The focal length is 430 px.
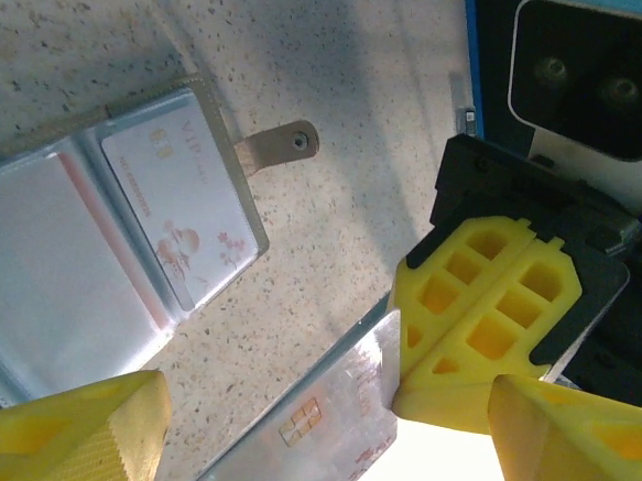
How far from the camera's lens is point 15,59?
151 mm

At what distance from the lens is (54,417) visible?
0.07 metres

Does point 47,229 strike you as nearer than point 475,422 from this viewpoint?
No

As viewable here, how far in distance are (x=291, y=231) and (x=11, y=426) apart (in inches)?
8.56

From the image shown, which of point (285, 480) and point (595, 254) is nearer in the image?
point (285, 480)

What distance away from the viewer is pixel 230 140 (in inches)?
8.96

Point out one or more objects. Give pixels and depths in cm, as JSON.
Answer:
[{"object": "chip", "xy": [301, 422], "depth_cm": 8.3}, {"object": "whitish card", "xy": [178, 212], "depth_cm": 19.8}]

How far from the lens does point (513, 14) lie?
62.5 cm

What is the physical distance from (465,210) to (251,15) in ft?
0.60

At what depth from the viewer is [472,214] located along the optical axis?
13.9cm

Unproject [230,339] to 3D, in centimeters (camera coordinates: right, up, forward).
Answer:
(-5.0, -5.5, 23.9)

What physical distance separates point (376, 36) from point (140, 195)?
278mm

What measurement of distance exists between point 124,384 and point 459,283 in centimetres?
9.1

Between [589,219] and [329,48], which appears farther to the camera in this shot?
[329,48]

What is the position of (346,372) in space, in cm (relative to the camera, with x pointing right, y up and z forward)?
(0.5, -2.6, 8.5)

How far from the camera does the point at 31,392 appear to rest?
149mm

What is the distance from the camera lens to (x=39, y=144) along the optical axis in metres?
0.15

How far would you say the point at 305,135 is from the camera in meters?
0.23
